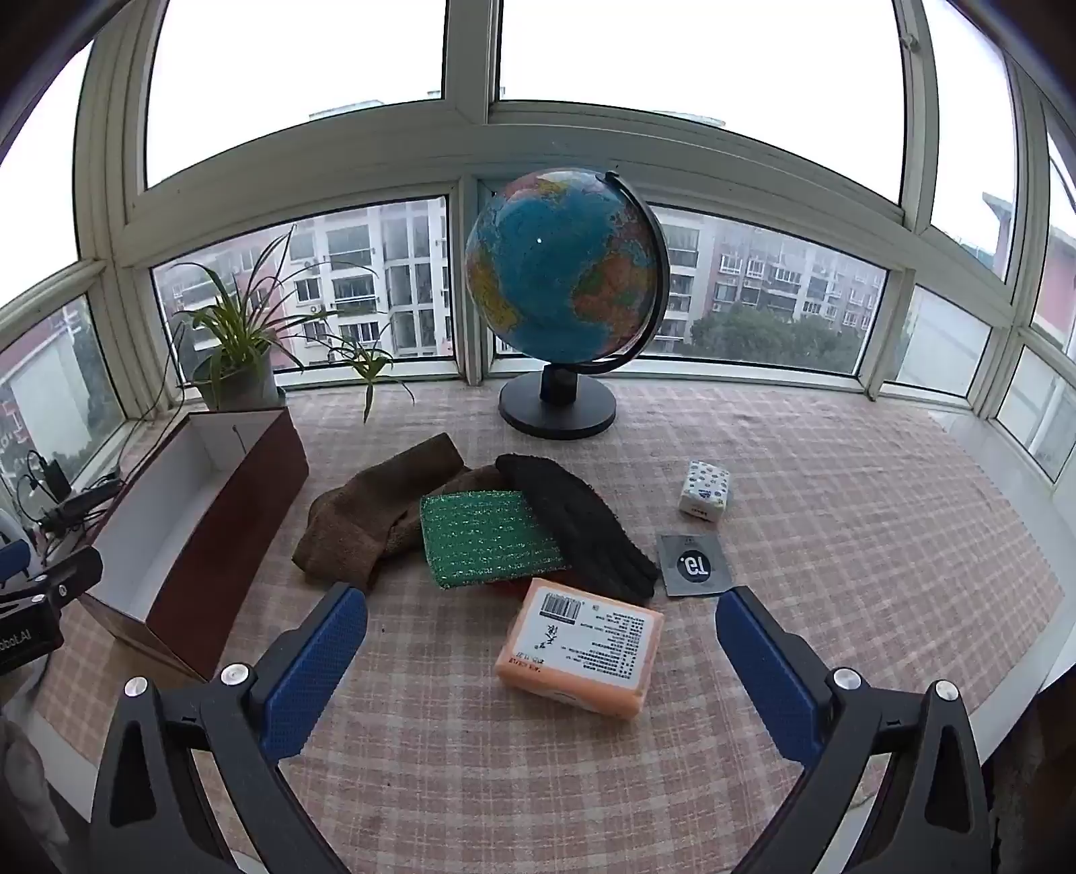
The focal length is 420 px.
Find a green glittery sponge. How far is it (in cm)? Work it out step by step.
Pixel: (491, 538)
Edge pixels: (424, 544), (540, 527)
Size in the image = √((540 − 424)² + (544 − 527)²) = 117 px
Physical size ≈ 9.9 cm
Depth = focal length × physical size / size in the image = 420 × 9.9 / 117 = 35.5 cm
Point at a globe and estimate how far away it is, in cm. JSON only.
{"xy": [568, 269], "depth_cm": 36.6}
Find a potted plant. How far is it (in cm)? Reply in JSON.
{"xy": [235, 363], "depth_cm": 50.7}
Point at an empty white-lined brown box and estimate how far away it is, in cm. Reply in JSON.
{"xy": [195, 531], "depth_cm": 26.6}
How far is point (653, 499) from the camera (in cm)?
47.1
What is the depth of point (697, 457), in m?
0.538
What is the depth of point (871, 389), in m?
0.728
